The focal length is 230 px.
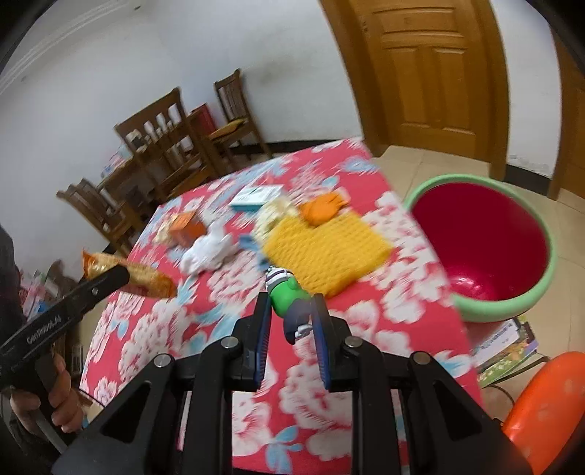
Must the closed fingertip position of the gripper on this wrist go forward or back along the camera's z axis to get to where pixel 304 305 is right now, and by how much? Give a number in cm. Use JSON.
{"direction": "back", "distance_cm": 2.0}

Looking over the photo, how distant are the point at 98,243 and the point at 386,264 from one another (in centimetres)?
288.0

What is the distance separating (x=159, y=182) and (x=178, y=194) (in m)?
0.143

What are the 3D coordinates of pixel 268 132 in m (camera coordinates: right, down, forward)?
(-0.200, -1.019, 1.904)

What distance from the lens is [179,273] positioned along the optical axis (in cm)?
32.2

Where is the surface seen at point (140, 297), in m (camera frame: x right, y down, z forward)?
(-0.258, 0.096, 0.316)

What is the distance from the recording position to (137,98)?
1717 millimetres

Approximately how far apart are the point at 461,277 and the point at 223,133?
6.164ft

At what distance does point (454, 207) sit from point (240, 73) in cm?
197.3

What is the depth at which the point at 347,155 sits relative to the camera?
0.405m

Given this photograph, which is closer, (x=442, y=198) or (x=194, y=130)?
(x=442, y=198)

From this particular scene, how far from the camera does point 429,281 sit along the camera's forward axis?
18.1cm

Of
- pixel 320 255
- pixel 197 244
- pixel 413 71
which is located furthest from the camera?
pixel 413 71

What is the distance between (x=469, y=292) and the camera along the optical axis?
0.364 m

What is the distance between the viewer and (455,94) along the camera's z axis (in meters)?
0.858

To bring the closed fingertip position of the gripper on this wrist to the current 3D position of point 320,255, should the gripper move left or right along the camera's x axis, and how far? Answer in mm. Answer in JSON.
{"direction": "right", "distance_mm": 25}

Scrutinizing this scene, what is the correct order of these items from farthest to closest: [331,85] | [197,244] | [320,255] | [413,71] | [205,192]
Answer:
[331,85], [413,71], [205,192], [197,244], [320,255]

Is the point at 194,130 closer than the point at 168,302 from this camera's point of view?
No

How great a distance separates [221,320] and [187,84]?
279.0 centimetres

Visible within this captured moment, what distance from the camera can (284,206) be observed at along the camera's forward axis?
0.265 meters

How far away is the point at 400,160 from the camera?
131.3cm

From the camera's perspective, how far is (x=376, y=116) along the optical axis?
1.273 meters

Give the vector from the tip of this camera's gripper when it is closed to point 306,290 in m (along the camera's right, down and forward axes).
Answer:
(0.014, 0.007, 0.070)

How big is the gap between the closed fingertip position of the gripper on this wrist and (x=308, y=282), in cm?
7.2

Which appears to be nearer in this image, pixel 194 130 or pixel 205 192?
pixel 205 192

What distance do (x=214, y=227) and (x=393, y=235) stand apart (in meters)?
0.219

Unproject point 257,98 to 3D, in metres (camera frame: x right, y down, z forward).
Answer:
(-0.283, -1.249, 1.649)
